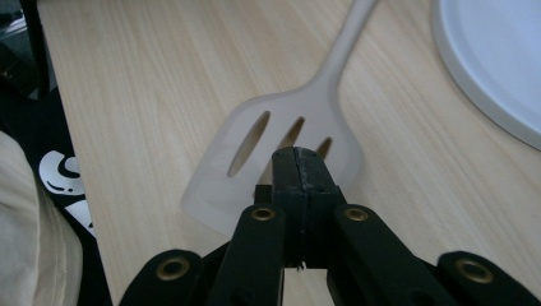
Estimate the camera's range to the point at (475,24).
About 18 cm from the camera.

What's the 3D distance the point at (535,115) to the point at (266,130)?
Looks like 16 cm.

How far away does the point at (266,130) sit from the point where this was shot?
16 cm, roughly.

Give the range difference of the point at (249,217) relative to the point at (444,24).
Something like -11 cm.

